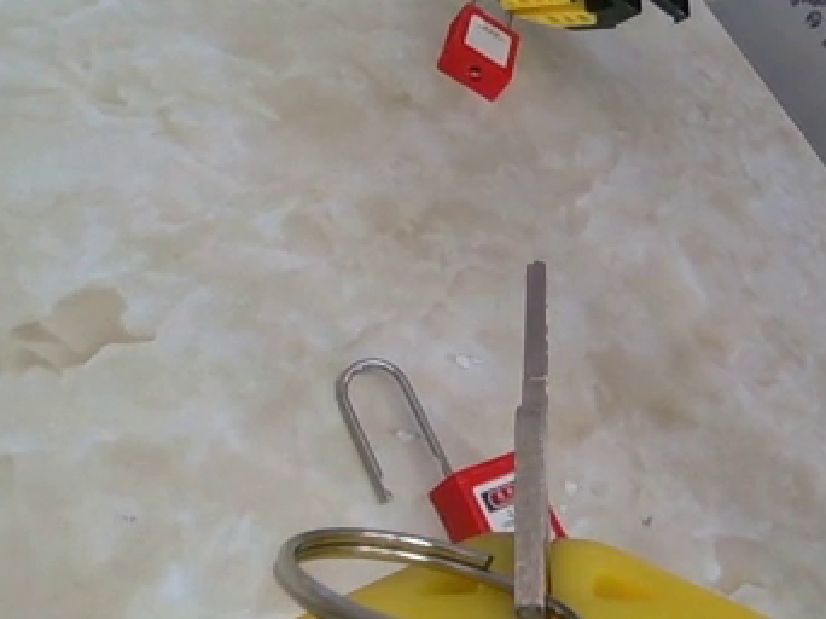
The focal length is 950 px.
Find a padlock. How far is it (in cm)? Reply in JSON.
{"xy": [479, 54], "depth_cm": 53.1}
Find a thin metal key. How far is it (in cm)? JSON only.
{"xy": [532, 513], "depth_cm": 8.6}
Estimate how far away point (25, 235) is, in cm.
33.8
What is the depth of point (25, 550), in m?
0.283
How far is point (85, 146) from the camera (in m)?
0.373
